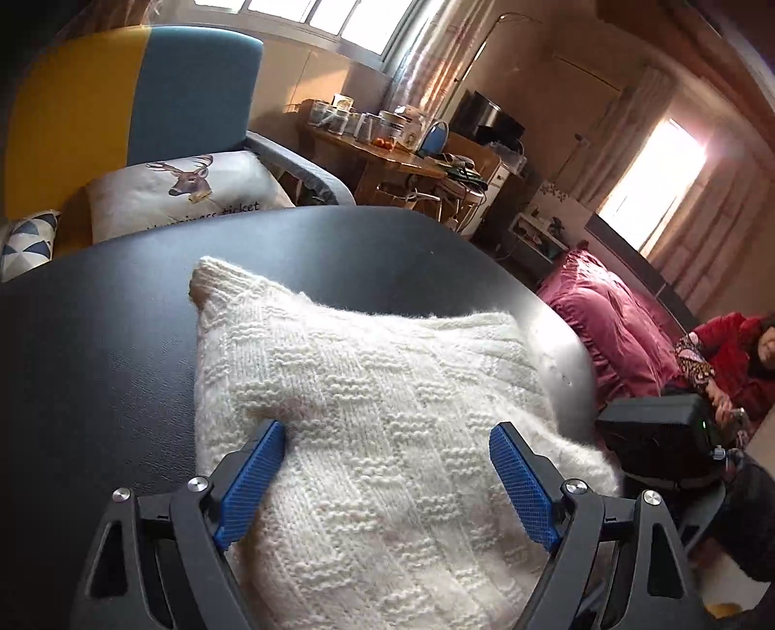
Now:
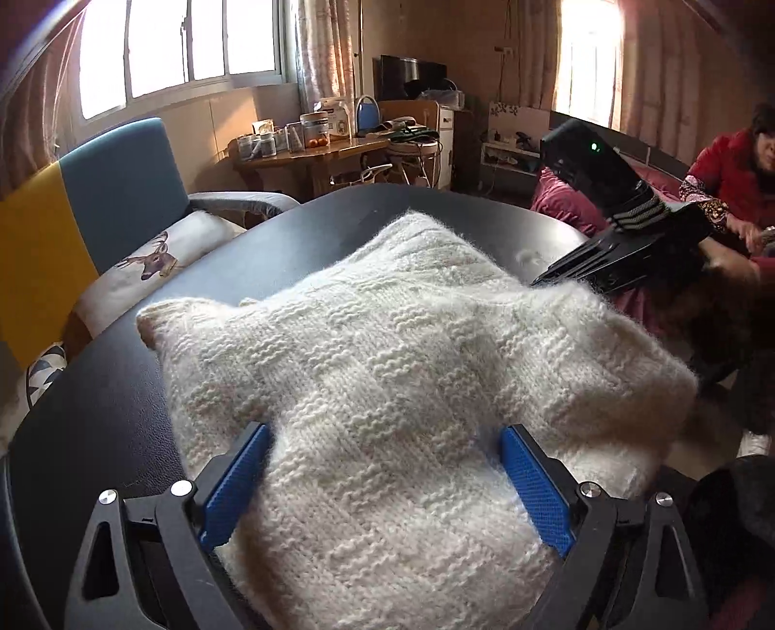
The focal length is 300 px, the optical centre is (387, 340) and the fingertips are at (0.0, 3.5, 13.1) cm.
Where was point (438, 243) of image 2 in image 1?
[518, 360]
